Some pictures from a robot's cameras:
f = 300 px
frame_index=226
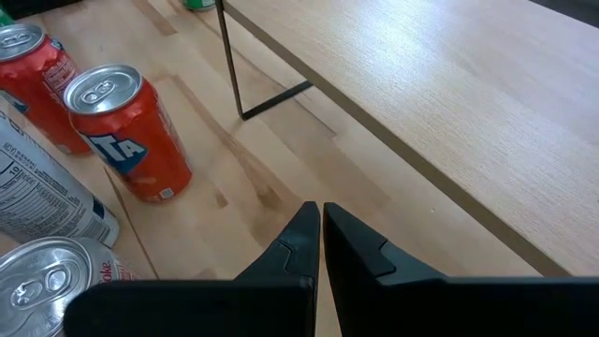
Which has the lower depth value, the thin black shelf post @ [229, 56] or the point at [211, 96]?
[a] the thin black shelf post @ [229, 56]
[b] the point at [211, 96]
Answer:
a
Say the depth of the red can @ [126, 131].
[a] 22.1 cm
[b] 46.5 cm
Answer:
a
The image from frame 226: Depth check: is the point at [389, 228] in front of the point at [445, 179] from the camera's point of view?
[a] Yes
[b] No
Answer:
b
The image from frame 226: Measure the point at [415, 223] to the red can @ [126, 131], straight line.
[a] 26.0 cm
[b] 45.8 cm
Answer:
a
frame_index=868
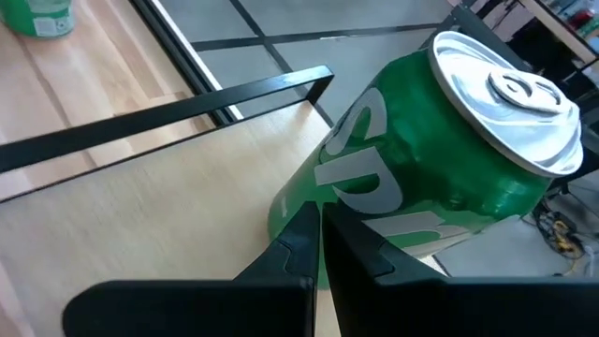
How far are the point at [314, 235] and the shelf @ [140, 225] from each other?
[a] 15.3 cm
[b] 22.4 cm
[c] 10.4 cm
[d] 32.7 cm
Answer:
c
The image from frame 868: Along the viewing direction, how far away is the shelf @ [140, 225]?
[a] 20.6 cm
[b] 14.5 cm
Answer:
b
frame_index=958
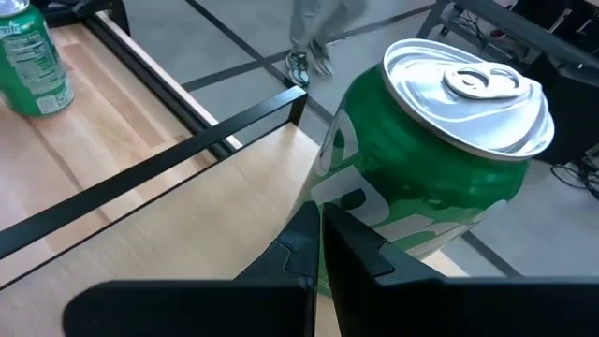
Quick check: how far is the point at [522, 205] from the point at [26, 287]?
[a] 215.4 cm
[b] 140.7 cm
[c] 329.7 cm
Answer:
a
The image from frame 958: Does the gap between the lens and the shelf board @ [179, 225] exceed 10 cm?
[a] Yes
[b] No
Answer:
a
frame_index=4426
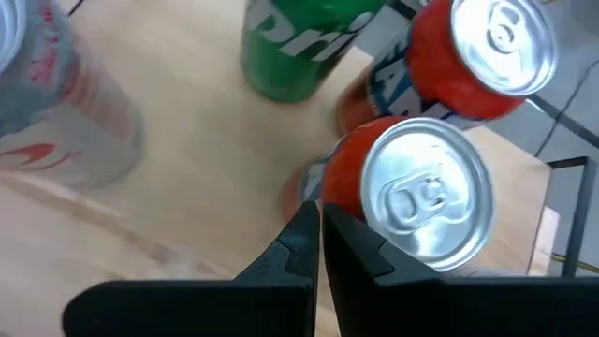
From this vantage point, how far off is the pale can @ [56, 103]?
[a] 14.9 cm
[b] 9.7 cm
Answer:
b
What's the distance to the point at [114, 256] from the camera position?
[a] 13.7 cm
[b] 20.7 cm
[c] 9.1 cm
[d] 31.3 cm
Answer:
d
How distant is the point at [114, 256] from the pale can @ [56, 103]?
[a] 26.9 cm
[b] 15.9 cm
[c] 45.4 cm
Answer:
a
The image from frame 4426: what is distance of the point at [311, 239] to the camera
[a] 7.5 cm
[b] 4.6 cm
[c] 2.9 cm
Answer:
a
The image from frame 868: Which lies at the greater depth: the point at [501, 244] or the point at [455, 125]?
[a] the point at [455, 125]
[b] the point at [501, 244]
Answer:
b
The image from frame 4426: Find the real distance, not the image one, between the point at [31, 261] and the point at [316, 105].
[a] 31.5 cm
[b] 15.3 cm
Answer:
a
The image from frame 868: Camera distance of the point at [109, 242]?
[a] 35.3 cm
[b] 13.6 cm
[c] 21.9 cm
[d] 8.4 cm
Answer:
b
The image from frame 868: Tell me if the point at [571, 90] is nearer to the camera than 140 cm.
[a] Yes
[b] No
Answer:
b
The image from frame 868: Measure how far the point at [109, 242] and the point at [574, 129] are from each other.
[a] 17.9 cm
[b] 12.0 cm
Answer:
a
